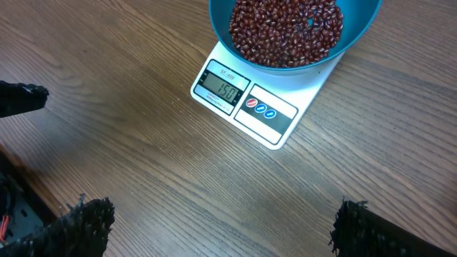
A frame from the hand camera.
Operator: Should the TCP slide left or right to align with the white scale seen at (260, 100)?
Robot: right
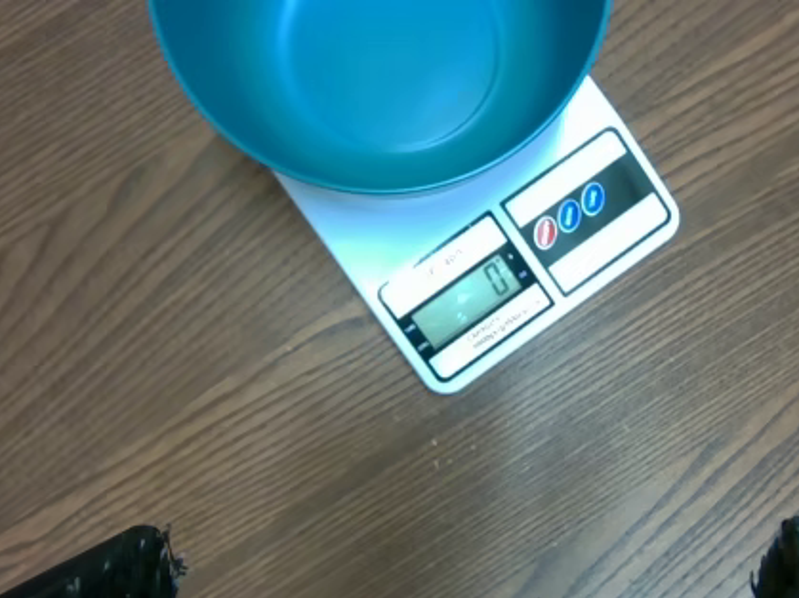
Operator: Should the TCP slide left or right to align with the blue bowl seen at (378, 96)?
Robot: left
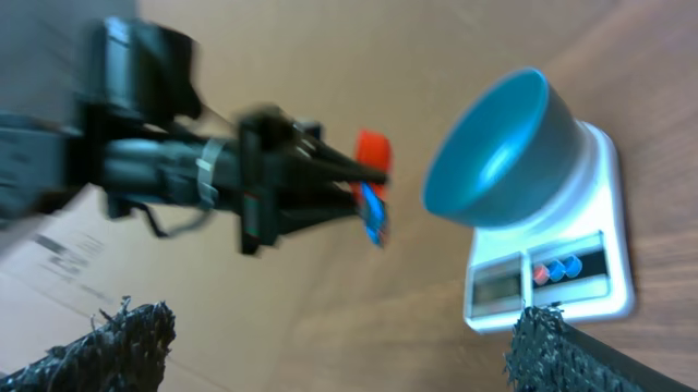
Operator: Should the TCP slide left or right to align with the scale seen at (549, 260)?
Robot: right
